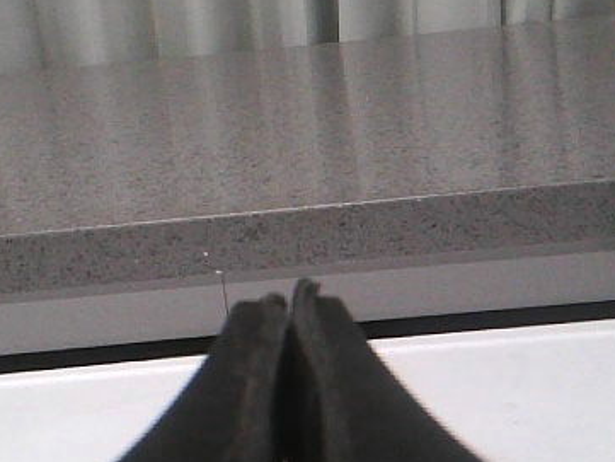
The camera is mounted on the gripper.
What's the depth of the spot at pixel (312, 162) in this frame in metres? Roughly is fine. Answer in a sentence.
The spot at pixel (312, 162) sits about 0.60 m away.
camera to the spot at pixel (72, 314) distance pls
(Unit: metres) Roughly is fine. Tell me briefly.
Estimated at 0.55 m.
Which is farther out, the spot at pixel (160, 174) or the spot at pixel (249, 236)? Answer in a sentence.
It's the spot at pixel (160, 174).
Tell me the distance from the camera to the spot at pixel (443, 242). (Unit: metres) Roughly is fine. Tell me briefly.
Looks like 0.52 m.
